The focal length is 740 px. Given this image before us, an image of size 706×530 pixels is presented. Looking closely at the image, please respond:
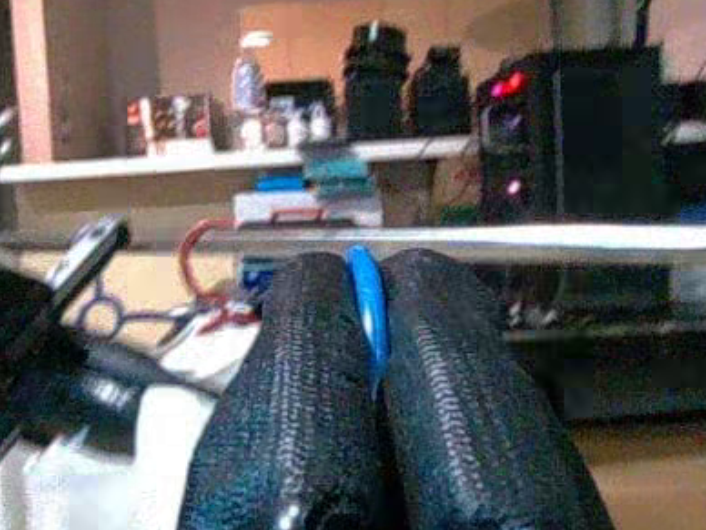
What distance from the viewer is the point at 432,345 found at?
0.071m

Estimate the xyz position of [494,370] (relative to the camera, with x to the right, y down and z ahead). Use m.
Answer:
(0.013, 0.009, 0.068)

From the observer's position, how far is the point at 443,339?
0.072 m

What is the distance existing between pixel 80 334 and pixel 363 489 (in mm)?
252

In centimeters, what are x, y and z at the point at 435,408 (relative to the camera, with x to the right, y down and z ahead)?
(0.7, 1.2, 6.4)

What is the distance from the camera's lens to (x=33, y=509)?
2.106 feet

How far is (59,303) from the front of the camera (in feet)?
0.923

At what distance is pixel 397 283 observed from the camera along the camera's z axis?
0.282ft

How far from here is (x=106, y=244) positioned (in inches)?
12.26

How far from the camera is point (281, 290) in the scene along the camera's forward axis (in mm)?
82

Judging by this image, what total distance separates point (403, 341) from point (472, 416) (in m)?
0.013

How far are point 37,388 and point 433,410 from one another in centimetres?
24.0

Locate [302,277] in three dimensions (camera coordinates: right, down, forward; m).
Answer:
(-0.006, 0.001, 0.082)

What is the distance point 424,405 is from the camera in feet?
0.214

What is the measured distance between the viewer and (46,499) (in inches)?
25.10
